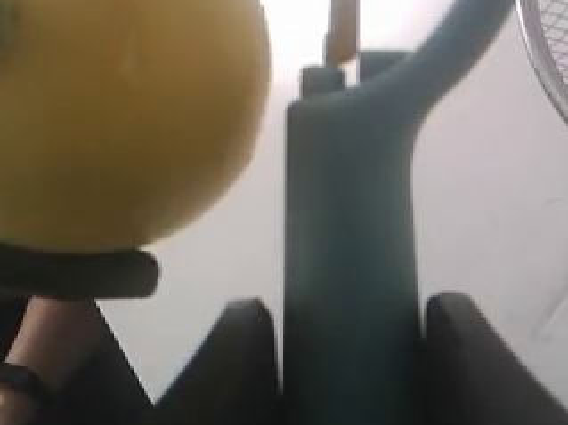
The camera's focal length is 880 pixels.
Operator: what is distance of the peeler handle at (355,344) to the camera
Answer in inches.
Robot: Roughly 4.2 in
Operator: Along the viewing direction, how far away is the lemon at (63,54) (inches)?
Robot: Roughly 4.1 in
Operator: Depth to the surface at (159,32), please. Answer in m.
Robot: Roughly 0.108 m
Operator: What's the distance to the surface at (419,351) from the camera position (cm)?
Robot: Roughly 10.9 cm
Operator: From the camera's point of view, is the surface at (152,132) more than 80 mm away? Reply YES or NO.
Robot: YES
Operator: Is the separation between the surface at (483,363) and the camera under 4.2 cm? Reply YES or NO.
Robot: NO
